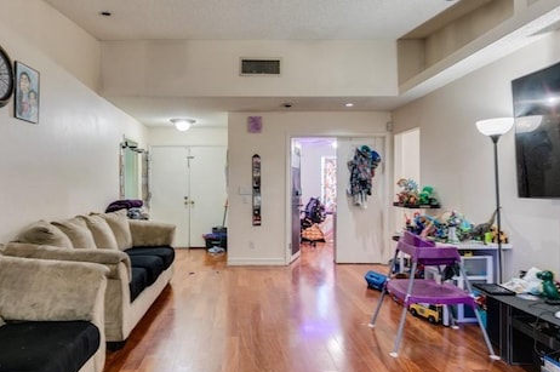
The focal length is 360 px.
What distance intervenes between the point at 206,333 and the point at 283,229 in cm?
268

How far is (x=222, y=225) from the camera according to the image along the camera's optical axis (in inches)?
272

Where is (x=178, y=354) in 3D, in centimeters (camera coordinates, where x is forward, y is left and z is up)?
(264, 75, -124)

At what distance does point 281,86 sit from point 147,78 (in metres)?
1.65

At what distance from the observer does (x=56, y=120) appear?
321cm

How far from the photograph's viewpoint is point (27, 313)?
1.97 metres

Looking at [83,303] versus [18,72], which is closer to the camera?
[83,303]

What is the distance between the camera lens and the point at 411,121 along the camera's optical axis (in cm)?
511

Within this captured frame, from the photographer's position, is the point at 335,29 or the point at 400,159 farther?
the point at 400,159

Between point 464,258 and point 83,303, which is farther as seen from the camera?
point 464,258

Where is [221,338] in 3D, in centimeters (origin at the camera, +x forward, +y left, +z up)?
(292, 48, -123)

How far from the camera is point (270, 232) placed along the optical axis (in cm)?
553

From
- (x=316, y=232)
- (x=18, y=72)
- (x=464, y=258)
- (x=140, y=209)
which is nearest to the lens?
(x=18, y=72)

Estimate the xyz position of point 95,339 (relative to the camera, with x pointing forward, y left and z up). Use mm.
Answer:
(2011, 1062, -881)

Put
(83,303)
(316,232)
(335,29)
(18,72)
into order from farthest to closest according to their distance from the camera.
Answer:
(316,232)
(335,29)
(18,72)
(83,303)

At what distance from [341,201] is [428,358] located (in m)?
3.15

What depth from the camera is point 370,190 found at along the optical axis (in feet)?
18.5

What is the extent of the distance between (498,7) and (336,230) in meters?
3.45

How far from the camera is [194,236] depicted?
688 cm

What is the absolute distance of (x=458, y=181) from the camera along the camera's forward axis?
4.09m

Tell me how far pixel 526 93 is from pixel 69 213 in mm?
4169

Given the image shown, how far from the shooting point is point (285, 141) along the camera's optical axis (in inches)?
216

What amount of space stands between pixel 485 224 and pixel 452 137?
1.08m
